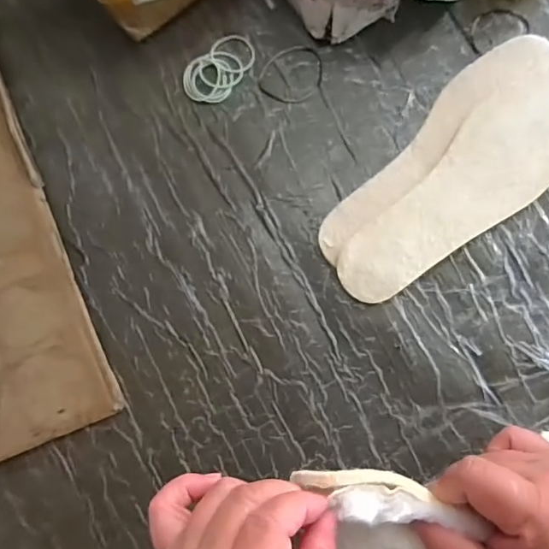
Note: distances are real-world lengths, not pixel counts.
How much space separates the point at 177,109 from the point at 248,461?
35.0 centimetres

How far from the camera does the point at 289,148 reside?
51.0cm

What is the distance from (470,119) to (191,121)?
269 mm

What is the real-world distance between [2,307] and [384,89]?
1.372 ft

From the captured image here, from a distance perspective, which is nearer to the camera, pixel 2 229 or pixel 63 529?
pixel 63 529

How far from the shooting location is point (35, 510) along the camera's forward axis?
1.584 ft

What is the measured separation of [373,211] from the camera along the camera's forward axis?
47.0 centimetres

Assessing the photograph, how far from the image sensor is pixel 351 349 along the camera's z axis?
45.8cm

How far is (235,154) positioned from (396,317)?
8.81 inches

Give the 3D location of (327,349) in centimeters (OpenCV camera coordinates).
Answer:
(5.2, 7.1, 46.3)

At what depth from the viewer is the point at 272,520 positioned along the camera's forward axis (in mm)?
211

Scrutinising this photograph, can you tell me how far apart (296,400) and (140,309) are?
17.5 centimetres

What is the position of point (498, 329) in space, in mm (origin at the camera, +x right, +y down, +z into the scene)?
(202, 50, 432)

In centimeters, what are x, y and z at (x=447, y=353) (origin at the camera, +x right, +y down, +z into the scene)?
(15.8, 7.2, 43.6)

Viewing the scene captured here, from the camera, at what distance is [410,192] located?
0.464m

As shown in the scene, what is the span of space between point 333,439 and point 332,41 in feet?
1.243

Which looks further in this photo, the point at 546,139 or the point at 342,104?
the point at 342,104

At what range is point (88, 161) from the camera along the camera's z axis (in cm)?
54.7

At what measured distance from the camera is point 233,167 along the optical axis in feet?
1.699

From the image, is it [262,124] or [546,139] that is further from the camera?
[262,124]

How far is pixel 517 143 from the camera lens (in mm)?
447
